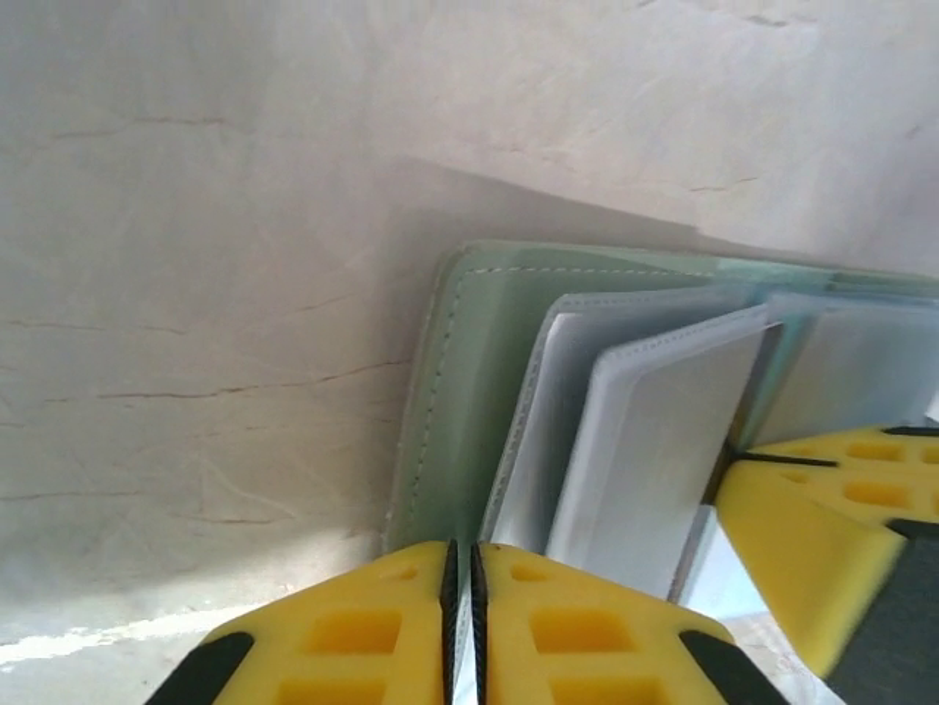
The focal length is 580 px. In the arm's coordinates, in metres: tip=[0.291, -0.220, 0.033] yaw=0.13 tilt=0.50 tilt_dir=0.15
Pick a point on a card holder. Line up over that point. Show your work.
Card holder: pixel (440, 385)
Where the gripper would land: (433, 528)
Gap right in the image ≈ 0.003 m
Gap up in the image ≈ 0.028 m
Image right, in the arm's axes = (cos(yaw), sin(yaw)) = (cos(0.13), sin(0.13)) = (0.992, 0.130)
Image up, in the arm's axes = (-sin(yaw), cos(yaw)) = (-0.130, 0.992)
Move = gap right · image right + gap up · image up = 0.003 · (0.992, 0.130) + 0.028 · (-0.130, 0.992) = (-0.001, 0.028) m
Goal = tip + move = (0.291, -0.220) + (-0.001, 0.028) = (0.290, -0.192) m
Length of the move = √((-0.001)² + 0.028²) = 0.028 m
Lined up to begin with (within 0.02 m)? 0.028 ≥ 0.02, so no
